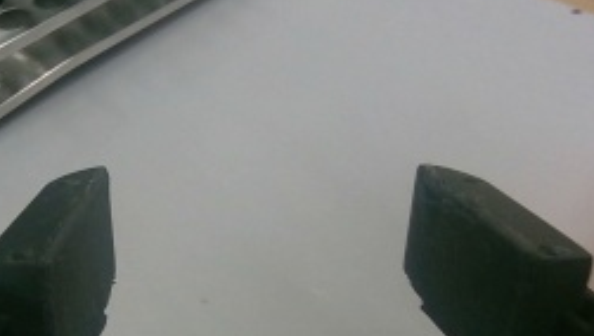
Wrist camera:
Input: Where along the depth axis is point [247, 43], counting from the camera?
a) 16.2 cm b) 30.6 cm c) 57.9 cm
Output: b
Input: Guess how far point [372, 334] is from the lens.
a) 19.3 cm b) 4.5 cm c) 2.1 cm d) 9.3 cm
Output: a
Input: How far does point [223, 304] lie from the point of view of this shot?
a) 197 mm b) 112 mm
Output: a
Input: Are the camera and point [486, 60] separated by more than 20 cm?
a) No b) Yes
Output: b
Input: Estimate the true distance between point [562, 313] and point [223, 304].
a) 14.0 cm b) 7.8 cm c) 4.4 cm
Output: a
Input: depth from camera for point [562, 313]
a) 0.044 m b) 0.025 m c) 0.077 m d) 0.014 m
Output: c
